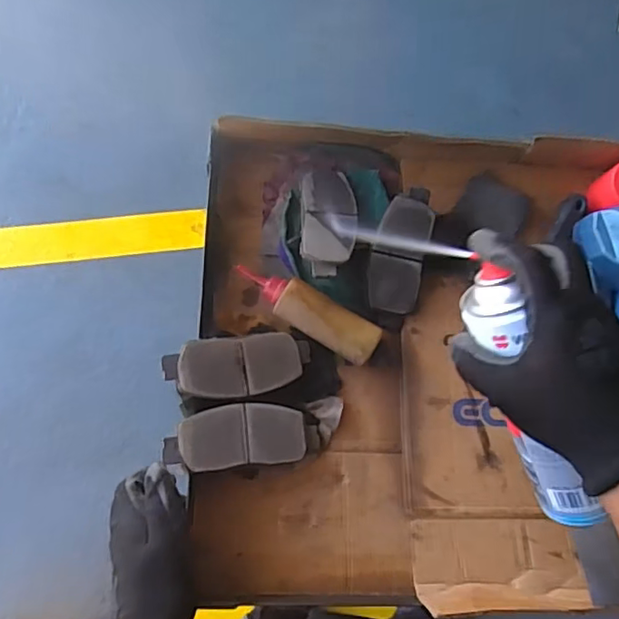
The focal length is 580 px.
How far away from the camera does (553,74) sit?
6.454 feet

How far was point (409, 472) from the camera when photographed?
0.563 metres

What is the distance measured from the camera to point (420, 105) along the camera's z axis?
202.7 centimetres

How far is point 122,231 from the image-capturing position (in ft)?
5.165

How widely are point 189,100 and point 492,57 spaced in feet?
3.481

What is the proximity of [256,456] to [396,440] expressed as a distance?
0.474ft

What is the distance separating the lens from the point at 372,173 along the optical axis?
64.1 centimetres

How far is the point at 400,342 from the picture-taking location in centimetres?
60.3

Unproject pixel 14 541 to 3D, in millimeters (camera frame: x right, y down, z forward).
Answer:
(-679, 535, 1330)

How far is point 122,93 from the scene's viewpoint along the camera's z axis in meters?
1.789

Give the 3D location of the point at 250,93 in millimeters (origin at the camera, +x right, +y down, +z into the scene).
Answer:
(-194, -703, 1880)

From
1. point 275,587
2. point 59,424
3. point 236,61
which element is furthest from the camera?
point 236,61

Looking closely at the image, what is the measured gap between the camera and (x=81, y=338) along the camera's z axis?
150.6 centimetres

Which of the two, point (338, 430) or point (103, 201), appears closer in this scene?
point (338, 430)

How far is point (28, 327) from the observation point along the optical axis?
1.478 meters

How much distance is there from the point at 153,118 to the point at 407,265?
4.652 feet

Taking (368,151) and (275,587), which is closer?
(275,587)

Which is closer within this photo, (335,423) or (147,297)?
(335,423)

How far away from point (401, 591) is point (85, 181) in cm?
148.8

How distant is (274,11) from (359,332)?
1.796 m

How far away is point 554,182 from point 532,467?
37.6 cm

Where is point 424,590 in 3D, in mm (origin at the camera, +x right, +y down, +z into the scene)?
(104, 255, 523)

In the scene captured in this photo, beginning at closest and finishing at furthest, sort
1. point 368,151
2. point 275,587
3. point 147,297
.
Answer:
point 275,587, point 368,151, point 147,297
